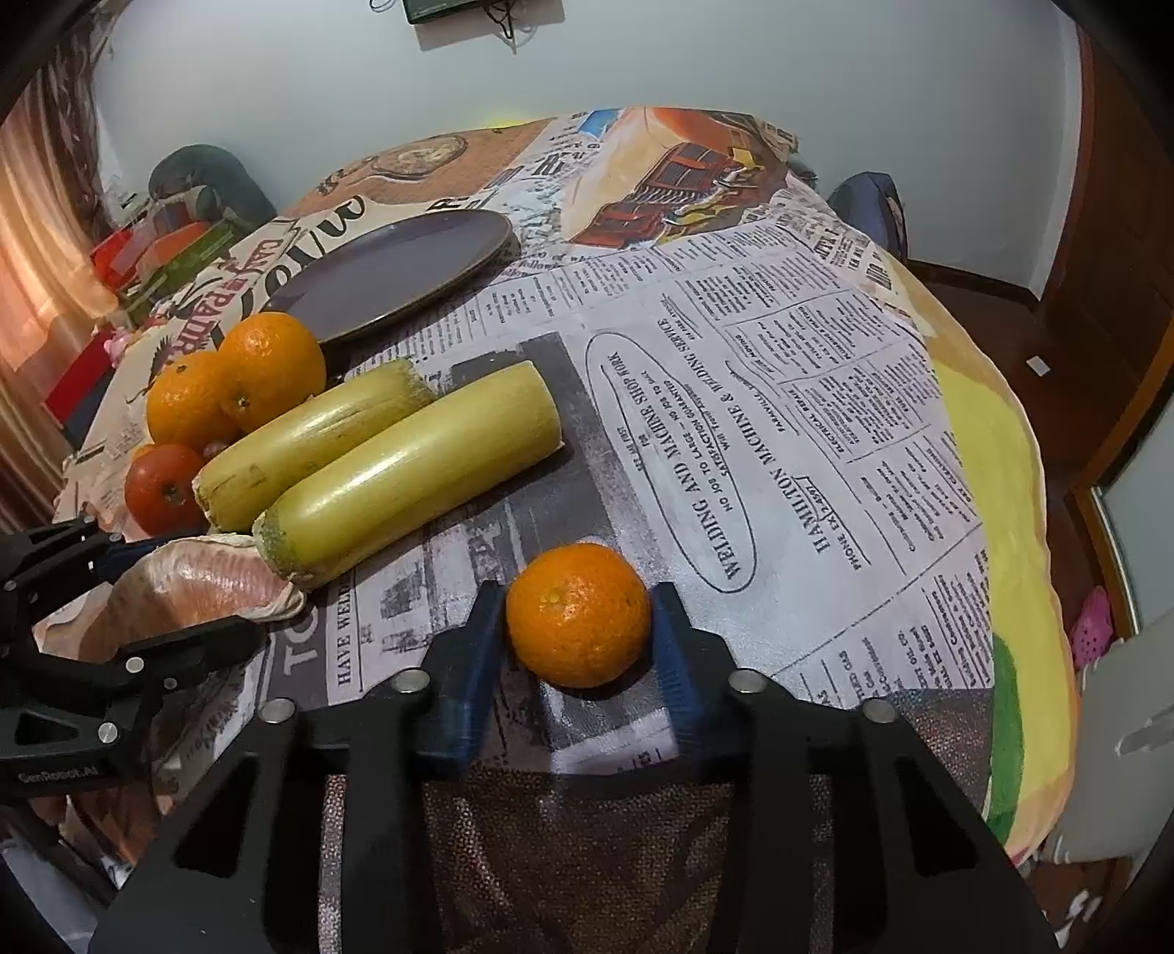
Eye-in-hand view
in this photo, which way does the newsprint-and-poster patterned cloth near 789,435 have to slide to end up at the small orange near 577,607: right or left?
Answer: left
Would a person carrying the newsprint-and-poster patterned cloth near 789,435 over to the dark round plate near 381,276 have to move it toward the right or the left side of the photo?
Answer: left
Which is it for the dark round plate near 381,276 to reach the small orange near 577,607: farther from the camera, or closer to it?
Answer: closer
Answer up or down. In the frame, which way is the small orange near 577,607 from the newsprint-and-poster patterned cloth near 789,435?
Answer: down
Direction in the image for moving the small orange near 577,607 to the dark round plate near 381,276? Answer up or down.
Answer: up
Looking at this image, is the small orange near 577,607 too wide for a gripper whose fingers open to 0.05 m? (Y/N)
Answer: N
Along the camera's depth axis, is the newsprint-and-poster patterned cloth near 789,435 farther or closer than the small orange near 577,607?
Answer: farther
